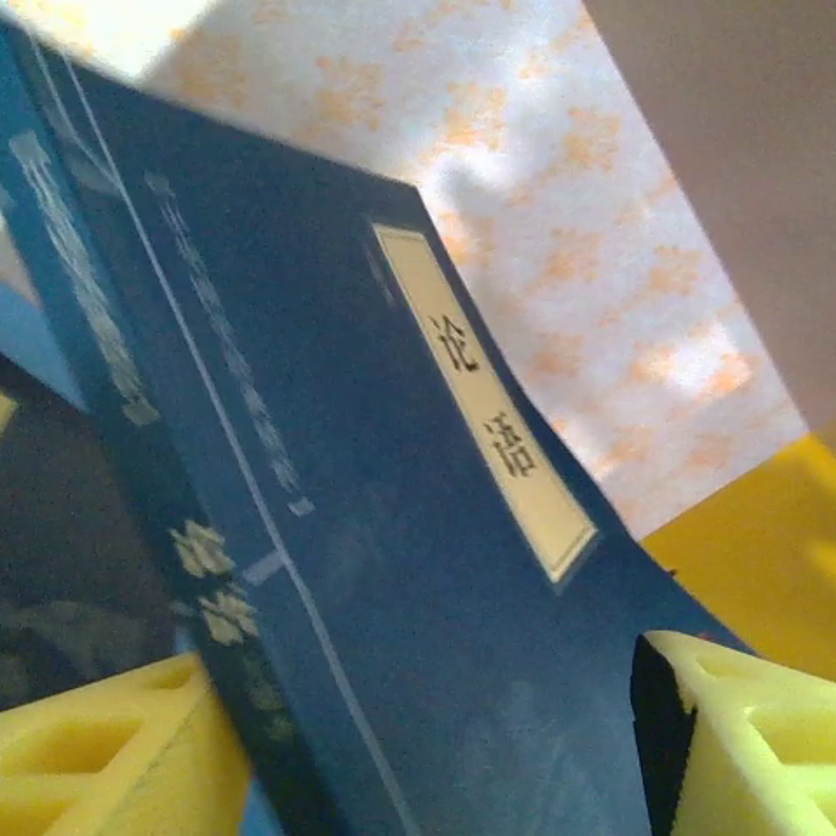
[request] If this image were rotated a full 360 degrees, on which side of the yellow label near (552, 521) would the blue book near (417, 600) be, left or right?
Options: left | right
[reply] left
[request] Numbering the items starting from the image's left edge, which gets number 1, the yellow label near (552, 521) or the blue book near (417, 600)?
Options: the yellow label | the blue book
[reply] the blue book
[request] With view-space z negative in front of the camera, would the blue book near (417, 600) or the yellow label near (552, 521) have a z of smaller magnitude? Answer the blue book near (417, 600) or the yellow label near (552, 521).
Options: the yellow label | the blue book
[reply] the blue book
